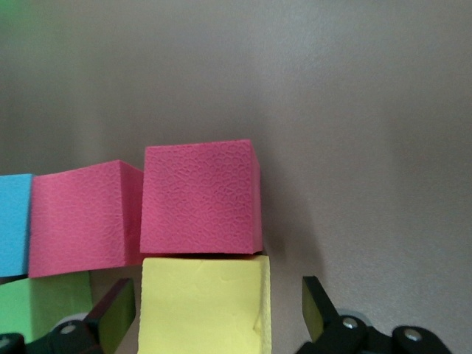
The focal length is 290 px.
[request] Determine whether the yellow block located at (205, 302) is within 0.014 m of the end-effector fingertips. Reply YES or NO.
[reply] NO
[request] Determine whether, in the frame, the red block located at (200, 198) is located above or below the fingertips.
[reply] The red block located at (200, 198) appears above the fingertips in the frame.
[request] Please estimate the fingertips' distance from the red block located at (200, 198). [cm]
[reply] 5.2 cm, roughly.
